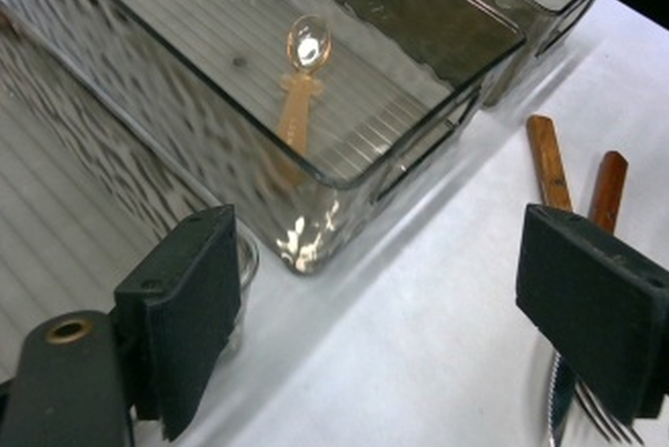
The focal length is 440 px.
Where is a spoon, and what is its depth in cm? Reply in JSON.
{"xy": [311, 41], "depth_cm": 30.0}
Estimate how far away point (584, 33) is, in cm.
39.9
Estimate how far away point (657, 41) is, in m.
0.426
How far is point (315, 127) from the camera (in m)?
0.261
